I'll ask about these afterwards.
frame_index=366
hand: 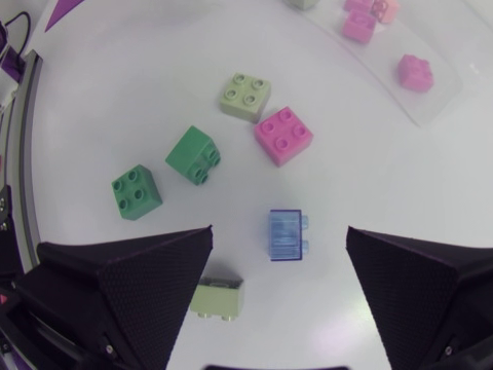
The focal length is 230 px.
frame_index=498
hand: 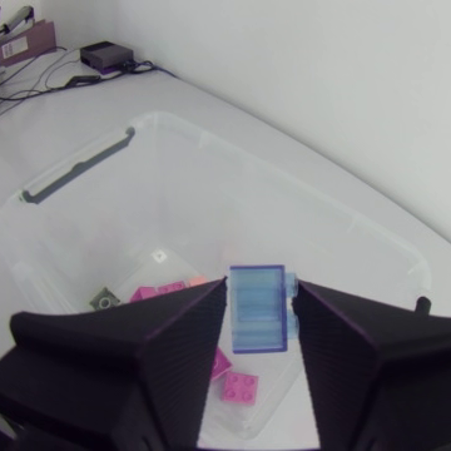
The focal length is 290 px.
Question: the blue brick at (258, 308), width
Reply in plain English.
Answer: Somewhere near 2.0 cm.

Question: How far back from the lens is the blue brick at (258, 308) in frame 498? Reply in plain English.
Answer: Depth: 10.0 cm.

